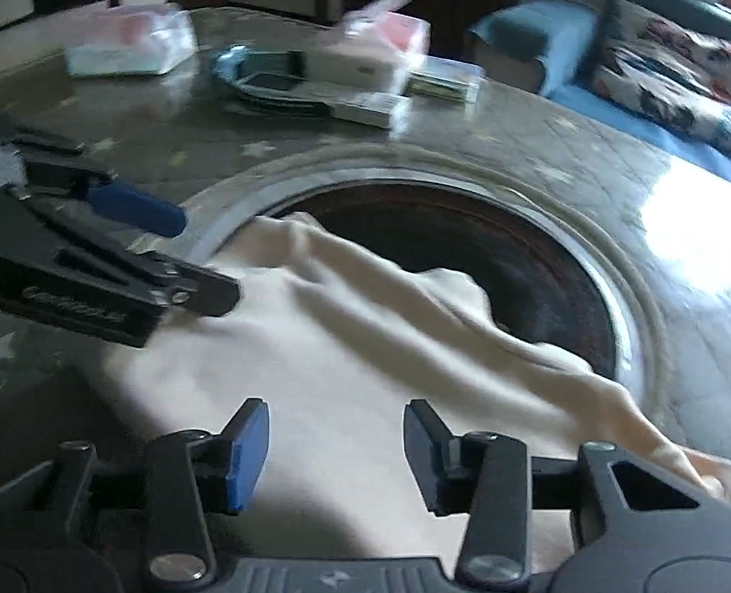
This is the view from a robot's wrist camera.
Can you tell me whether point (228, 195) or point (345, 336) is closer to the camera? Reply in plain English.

For point (228, 195) versus point (345, 336), closer to the camera is point (345, 336).

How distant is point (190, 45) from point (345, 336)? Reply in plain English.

Point (345, 336) and point (190, 45) sit about 44.9 cm from each other.

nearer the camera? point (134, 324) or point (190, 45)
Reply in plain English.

For point (134, 324) versus point (190, 45), closer to the camera is point (134, 324).

